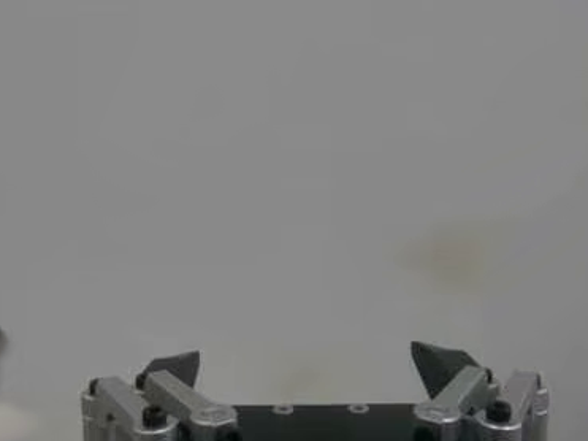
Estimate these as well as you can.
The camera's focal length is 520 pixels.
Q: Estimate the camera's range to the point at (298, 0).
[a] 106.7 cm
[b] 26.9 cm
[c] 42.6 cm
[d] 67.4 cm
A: d
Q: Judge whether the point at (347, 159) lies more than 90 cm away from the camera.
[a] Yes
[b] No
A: b
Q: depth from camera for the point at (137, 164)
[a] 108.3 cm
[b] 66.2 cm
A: b
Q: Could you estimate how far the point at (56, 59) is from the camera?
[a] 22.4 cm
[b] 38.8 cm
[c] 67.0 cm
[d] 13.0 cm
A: c
